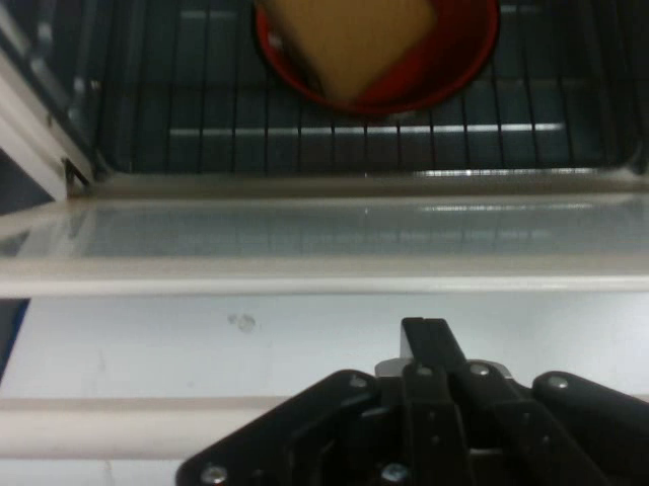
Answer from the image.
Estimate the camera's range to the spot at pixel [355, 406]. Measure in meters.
About 0.124 meters
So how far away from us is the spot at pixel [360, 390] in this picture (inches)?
About 5.0 inches
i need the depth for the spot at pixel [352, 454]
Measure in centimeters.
About 12.8 centimeters
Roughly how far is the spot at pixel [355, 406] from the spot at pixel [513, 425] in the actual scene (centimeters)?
About 3.1 centimeters
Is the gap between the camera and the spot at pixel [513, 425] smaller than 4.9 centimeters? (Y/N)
N
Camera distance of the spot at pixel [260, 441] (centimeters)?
About 11.0 centimeters
